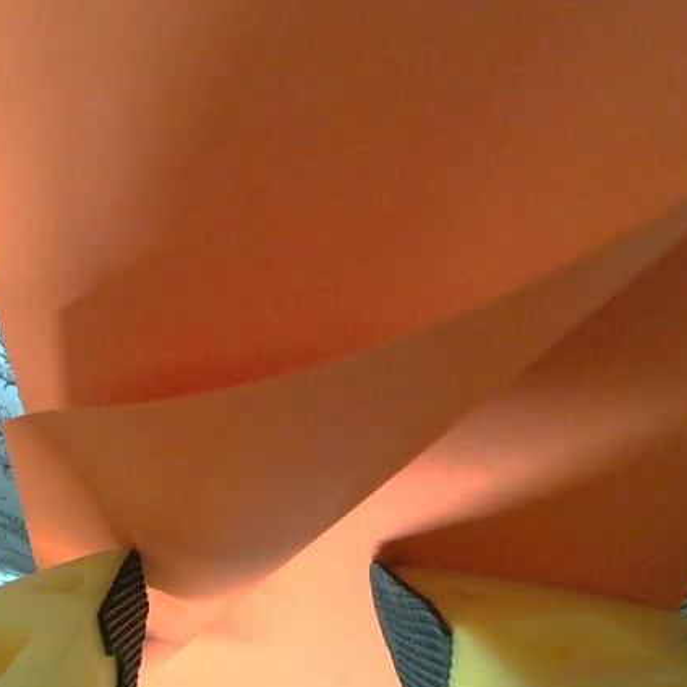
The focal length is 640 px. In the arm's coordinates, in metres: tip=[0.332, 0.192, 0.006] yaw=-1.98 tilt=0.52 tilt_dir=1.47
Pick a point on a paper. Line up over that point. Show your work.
Paper: pixel (315, 190)
Where the gripper would land: (284, 565)
Error right in the picture ~ 0.002 m
Error up in the picture ~ 0.058 m
Picture right, in the arm's axes = (cos(yaw), sin(yaw)) = (cos(-1.98), sin(-1.98)) = (-0.398, -0.917)
Picture up, in the arm's axes = (-sin(yaw), cos(yaw)) = (0.917, -0.398)
Move = error right * picture right + error up * picture up = 0.002 * (-0.398, -0.917) + 0.058 * (0.917, -0.398) = (0.052, -0.025) m
New position = tip + move = (0.332, 0.192) + (0.052, -0.025) = (0.384, 0.167) m
Length of the move = sqrt(0.052**2 + (-0.025)**2) = 0.058 m
Lined up already (within 0.02 m)? 0.058 >= 0.02, so no
